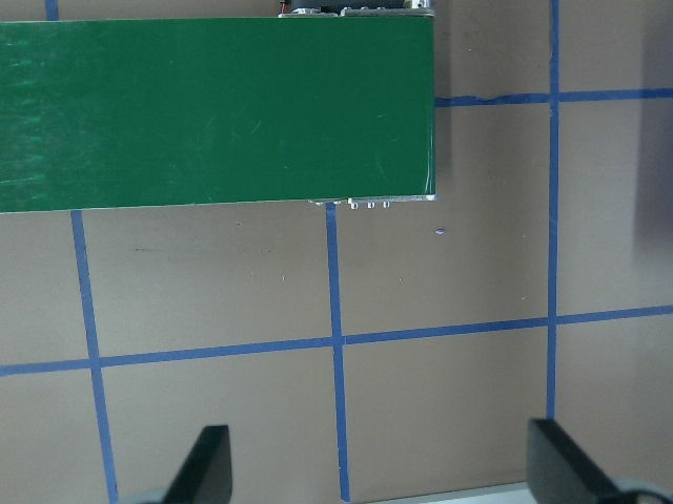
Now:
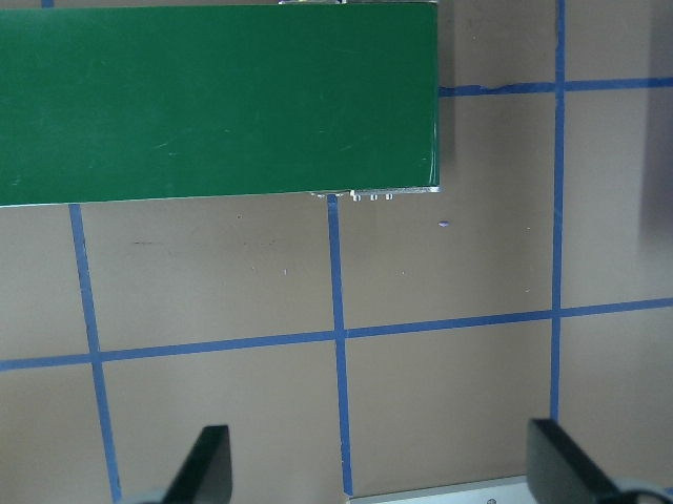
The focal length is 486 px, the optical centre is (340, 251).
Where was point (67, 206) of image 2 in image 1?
[68, 212]
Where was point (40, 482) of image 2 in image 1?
[38, 488]
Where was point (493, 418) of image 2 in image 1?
[490, 425]
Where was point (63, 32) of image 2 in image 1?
[67, 42]
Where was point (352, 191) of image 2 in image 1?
[350, 199]
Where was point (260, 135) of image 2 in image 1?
[259, 144]
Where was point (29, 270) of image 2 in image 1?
[31, 276]
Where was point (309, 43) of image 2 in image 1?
[308, 54]
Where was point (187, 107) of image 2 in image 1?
[188, 116]
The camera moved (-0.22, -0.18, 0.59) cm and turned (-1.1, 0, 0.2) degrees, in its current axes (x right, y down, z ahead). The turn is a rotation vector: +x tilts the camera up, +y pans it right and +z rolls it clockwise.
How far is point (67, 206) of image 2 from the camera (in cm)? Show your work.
Same point in image 1: (68, 212)
Lens distortion: small
Without the rotation = (68, 212) rotated by (1.1, 0, -0.2) degrees = (67, 204)
Shift in y = 204 − 206 = -2 px, too small to triangulate
Depth by eye ≈ 45.8 cm
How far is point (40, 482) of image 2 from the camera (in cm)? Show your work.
Same point in image 1: (38, 488)
Lens distortion: small
Without the rotation = (38, 488) rotated by (1.1, 0, -0.2) degrees = (42, 478)
Shift in y = 478 − 482 = -4 px, too small to triangulate
Depth by eye ≈ 50.1 cm
